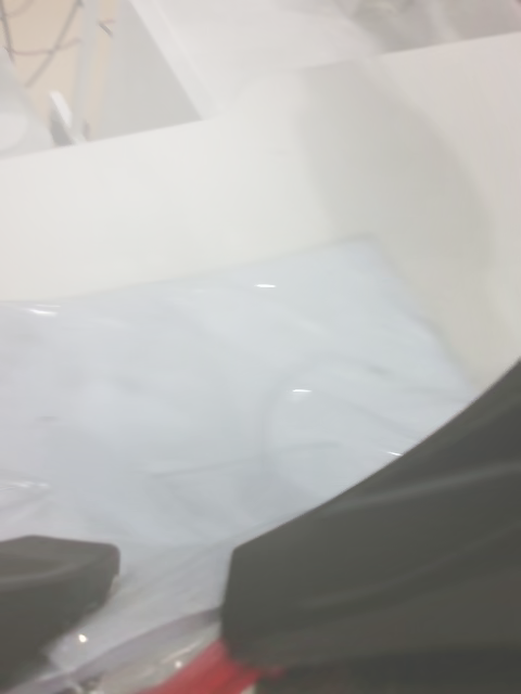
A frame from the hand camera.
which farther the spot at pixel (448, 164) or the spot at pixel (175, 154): The spot at pixel (448, 164).
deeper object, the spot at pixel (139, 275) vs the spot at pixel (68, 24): The spot at pixel (68, 24).
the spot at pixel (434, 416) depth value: 34 centimeters.
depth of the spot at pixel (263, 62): 82 centimeters.
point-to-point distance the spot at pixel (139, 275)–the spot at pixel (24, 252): 6 centimeters.
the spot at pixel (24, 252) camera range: 32 centimeters.
